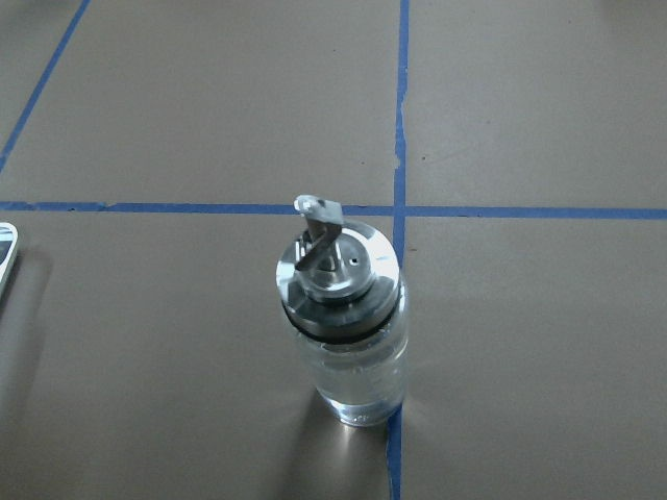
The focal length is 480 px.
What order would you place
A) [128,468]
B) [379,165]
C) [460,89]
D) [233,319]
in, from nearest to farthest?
[128,468]
[233,319]
[379,165]
[460,89]

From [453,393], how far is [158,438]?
0.675 feet

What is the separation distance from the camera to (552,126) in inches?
17.33

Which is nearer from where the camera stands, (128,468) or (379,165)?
(128,468)

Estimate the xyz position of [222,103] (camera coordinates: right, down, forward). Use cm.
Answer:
(-11.5, -14.8, 49.4)

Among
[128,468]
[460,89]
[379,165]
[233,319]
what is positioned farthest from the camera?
[460,89]

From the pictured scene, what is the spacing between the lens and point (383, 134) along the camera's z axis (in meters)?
0.454

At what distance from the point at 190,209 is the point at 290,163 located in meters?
0.100

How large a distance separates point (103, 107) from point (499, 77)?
0.408 meters

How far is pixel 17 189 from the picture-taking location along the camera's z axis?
460mm

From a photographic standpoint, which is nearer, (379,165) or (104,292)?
(104,292)

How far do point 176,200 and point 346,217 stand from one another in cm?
15.6

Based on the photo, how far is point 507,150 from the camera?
431 mm

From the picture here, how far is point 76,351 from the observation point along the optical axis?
0.371m

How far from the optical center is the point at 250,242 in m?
0.407

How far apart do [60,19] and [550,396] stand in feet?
2.212

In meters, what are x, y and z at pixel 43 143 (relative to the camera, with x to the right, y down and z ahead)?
(-0.296, -0.107, 0.489)

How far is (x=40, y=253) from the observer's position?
0.420 m

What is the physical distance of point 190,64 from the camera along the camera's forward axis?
53.0 centimetres

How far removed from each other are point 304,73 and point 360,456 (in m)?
0.376

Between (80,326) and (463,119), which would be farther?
(463,119)

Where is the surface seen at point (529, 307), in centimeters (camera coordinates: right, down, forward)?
(14.5, 4.4, 35.7)

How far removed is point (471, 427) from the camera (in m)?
0.319
